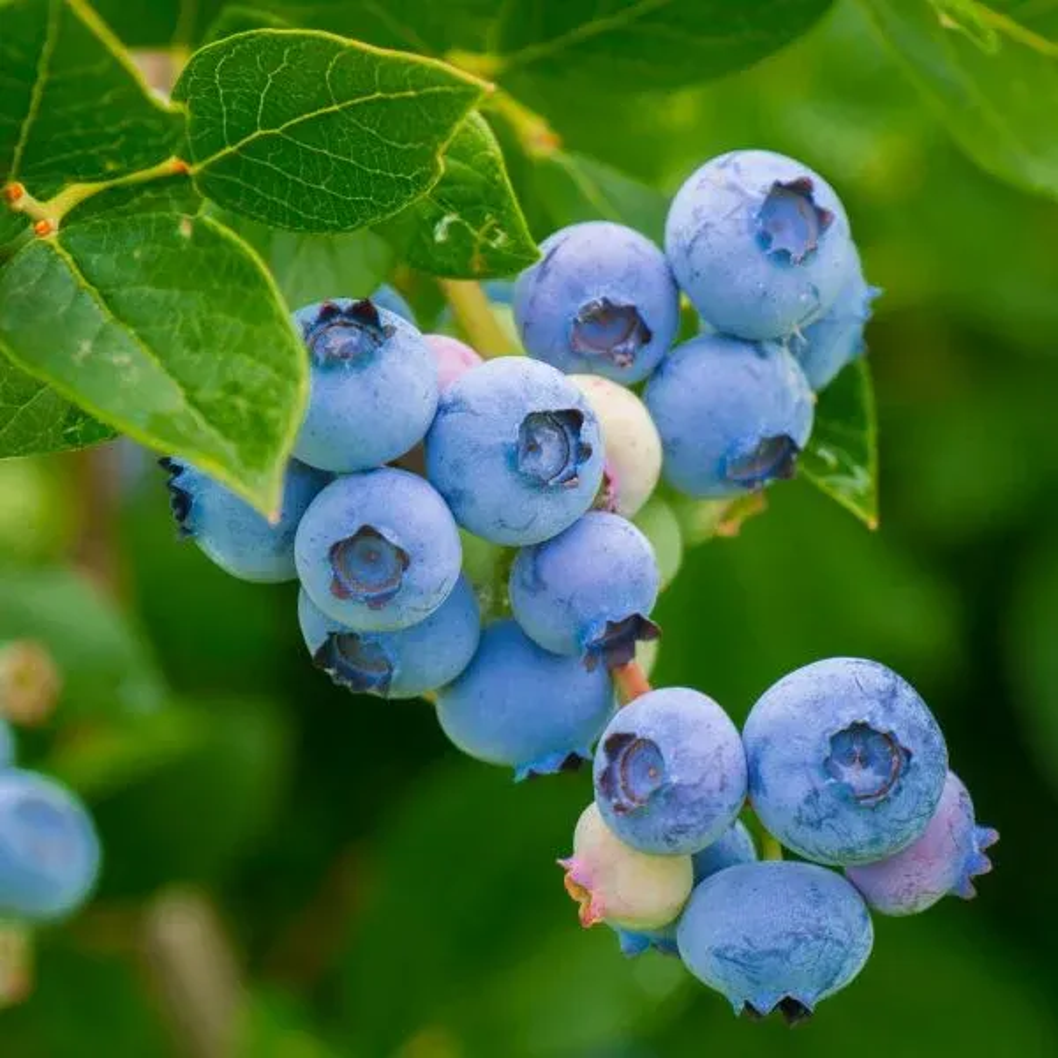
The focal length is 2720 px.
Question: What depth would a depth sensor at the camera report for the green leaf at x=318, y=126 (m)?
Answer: ~0.217 m

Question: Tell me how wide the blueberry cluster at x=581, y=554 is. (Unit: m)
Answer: ~0.051 m

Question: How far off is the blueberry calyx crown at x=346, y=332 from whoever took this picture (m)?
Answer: ~0.215 m

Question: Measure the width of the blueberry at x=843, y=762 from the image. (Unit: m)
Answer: ~0.016 m

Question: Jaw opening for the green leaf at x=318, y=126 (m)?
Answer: ~0.015 m

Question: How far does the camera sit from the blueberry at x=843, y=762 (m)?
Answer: ~0.214 m

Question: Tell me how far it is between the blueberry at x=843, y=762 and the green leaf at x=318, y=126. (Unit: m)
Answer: ~0.066 m

